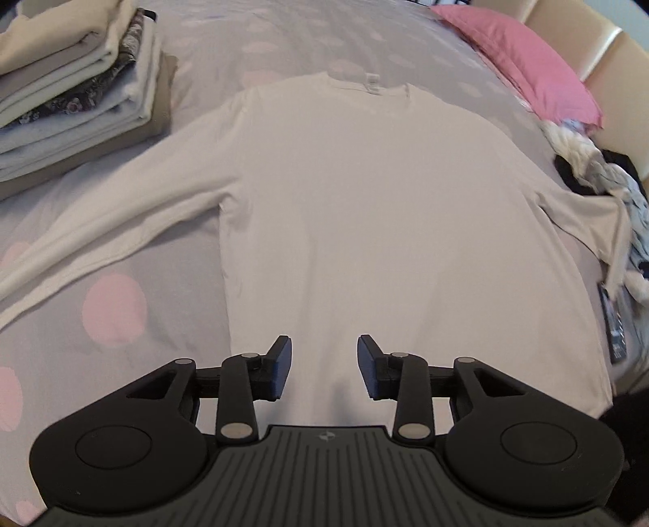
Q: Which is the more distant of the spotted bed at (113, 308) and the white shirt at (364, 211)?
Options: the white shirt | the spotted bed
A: the white shirt
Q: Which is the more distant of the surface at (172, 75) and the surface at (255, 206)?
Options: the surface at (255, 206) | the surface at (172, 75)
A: the surface at (172, 75)
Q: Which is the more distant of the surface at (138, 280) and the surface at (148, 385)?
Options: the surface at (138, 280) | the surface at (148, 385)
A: the surface at (138, 280)
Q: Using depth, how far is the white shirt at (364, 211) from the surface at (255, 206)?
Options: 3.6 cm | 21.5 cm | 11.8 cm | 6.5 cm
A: 11.8 cm
